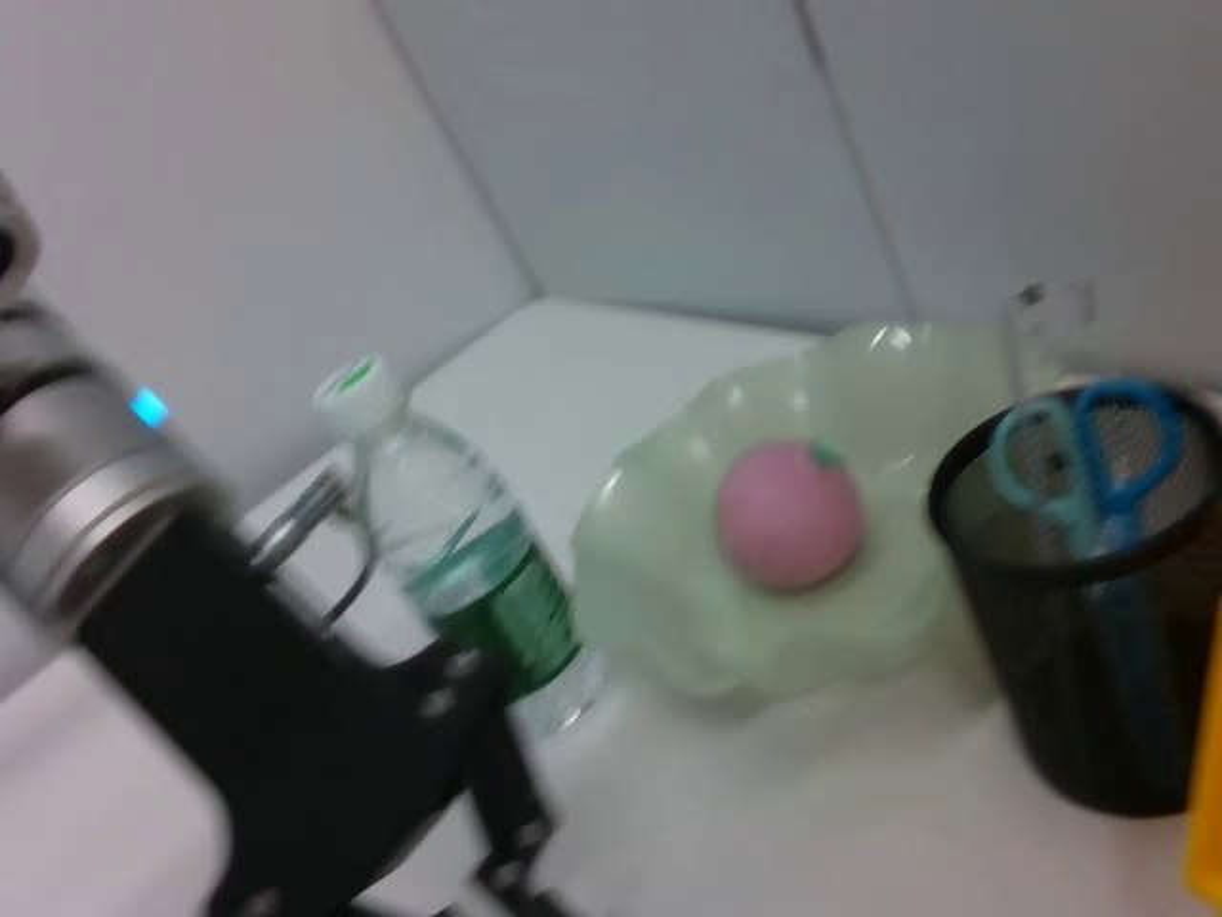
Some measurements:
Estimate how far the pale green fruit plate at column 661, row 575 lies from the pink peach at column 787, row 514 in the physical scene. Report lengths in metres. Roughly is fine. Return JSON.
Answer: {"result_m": 0.08}
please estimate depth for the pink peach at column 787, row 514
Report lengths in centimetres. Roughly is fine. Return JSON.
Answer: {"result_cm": 47}
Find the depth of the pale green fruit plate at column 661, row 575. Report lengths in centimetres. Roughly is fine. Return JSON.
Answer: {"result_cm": 52}
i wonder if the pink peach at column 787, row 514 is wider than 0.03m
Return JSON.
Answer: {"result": true}
